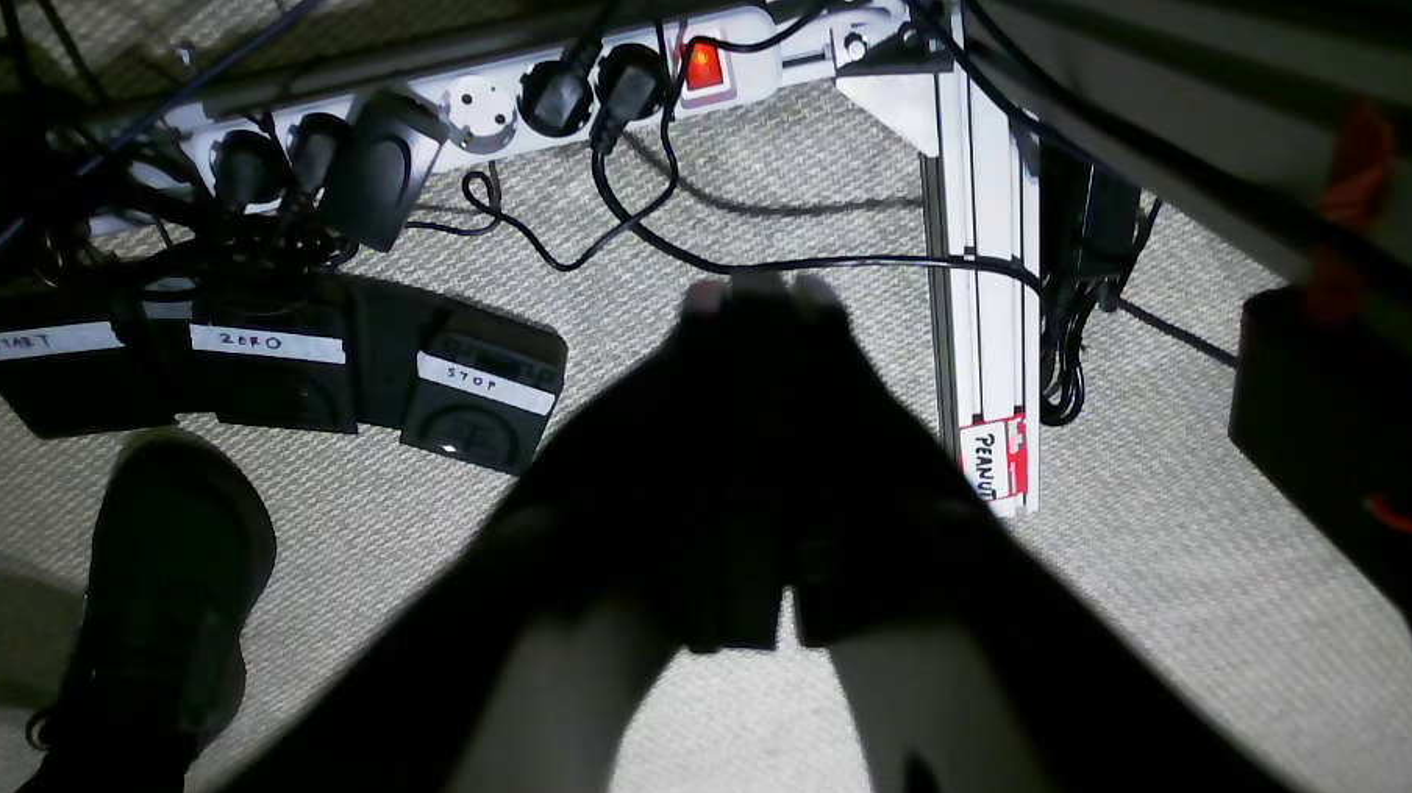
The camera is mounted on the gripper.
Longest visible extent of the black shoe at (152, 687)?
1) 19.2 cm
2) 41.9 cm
1
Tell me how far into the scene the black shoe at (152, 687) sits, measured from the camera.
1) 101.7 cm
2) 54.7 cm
2
